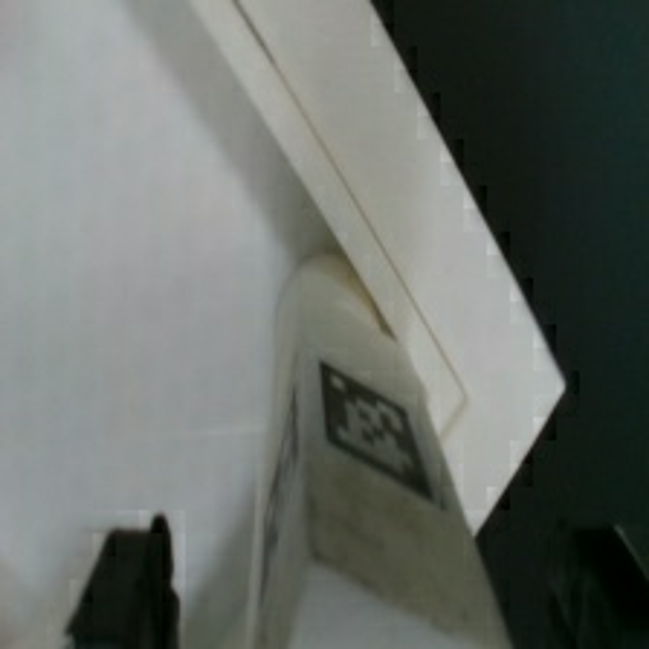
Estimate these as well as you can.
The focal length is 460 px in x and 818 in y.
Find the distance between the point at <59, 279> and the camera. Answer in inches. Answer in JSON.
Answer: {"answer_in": 5.3}
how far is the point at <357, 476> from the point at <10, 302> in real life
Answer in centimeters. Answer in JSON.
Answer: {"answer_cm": 11.7}
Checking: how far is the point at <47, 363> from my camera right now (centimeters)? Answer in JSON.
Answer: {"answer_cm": 13.9}
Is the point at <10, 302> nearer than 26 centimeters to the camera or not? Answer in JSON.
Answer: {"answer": true}
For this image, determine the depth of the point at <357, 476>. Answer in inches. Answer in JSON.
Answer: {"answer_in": 2.9}
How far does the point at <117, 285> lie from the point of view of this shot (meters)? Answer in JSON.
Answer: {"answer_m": 0.136}
